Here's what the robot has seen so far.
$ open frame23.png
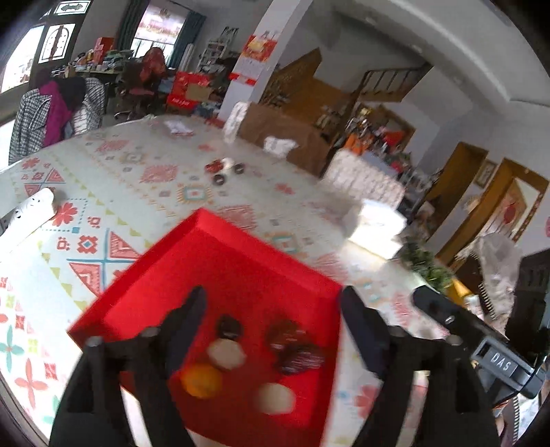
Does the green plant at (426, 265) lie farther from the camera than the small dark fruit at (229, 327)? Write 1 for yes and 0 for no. 1
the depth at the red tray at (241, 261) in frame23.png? 279 millimeters
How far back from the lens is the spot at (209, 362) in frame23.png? 163 millimeters
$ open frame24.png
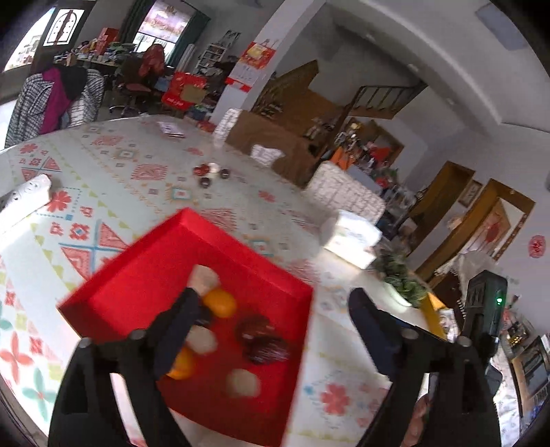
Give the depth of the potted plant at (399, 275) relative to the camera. 517 millimeters
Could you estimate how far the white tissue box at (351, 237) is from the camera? 484 millimeters
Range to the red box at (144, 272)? 214 millimeters
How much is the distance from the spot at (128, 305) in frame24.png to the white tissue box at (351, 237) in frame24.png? 463 millimeters
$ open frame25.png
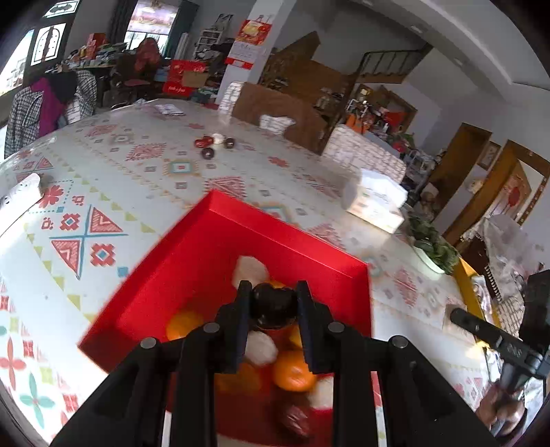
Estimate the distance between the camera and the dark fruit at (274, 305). 99 millimeters
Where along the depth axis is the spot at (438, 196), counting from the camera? 2737 millimeters
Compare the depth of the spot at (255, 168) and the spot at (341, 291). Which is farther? the spot at (255, 168)
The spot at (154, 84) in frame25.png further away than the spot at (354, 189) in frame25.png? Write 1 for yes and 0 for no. 1
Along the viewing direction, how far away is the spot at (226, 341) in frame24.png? 208 millimeters
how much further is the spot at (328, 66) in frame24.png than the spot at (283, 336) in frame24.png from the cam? 3285 millimeters
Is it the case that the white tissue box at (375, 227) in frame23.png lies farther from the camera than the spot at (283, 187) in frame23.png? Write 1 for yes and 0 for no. 0
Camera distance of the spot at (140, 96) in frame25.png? 2167 millimeters
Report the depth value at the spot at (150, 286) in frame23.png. 193 millimeters
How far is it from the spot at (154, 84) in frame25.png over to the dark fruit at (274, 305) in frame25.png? 3608 millimeters
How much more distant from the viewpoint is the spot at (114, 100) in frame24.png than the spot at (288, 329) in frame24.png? 1638 millimeters
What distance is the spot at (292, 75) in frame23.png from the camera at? 3174 millimeters
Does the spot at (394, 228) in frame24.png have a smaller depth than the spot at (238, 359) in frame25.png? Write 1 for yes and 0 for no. 0
